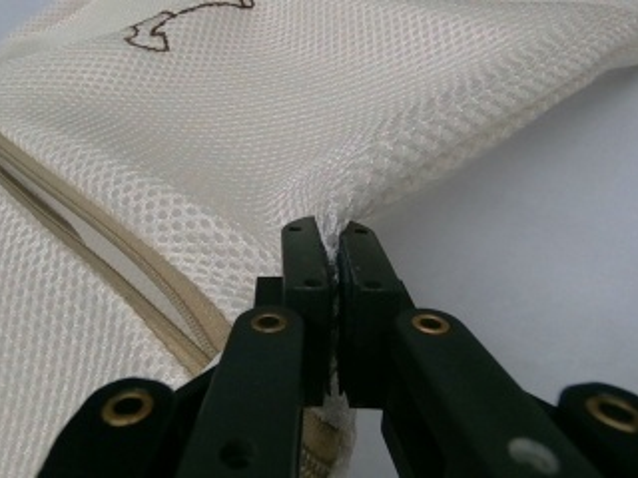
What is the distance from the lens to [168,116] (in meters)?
0.196

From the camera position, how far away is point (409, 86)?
18.9cm

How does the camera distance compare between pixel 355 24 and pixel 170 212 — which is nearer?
pixel 170 212

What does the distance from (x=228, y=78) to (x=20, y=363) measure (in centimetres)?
15.5

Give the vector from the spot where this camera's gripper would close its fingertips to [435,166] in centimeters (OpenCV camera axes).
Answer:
(3.4, -3.0, 1.7)

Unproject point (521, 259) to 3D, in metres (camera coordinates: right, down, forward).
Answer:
(0.071, 0.007, 0.158)

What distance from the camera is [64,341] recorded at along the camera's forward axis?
0.114m

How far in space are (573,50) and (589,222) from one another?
0.199 feet

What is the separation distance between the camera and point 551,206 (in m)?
0.169

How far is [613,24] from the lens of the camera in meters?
0.170

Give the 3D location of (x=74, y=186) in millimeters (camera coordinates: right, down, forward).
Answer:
(-81, -18, 137)

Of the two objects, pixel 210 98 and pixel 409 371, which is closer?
pixel 409 371

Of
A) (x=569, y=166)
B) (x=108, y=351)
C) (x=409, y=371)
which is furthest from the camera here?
(x=569, y=166)

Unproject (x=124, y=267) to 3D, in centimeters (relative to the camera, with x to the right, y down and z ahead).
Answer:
(-5.4, 0.8, 11.5)

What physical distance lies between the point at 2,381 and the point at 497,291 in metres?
0.157

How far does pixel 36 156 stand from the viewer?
0.501 feet

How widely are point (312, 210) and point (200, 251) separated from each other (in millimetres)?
38

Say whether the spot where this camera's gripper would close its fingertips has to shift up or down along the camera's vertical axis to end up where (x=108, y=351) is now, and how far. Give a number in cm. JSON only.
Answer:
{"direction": "down", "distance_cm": 2.0}

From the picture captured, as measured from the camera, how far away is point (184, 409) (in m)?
0.060

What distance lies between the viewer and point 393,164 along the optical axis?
12.3cm

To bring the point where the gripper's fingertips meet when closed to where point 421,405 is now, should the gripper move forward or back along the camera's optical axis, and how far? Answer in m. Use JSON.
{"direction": "back", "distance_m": 0.053}

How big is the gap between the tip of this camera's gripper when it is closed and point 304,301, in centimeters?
3.6

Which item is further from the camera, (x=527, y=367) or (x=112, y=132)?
(x=112, y=132)

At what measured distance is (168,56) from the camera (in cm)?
21.2

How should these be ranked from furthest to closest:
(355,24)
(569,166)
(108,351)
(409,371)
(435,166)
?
(355,24) > (569,166) > (435,166) > (108,351) > (409,371)

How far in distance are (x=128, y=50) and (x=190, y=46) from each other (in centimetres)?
3.1

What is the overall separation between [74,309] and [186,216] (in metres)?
0.043
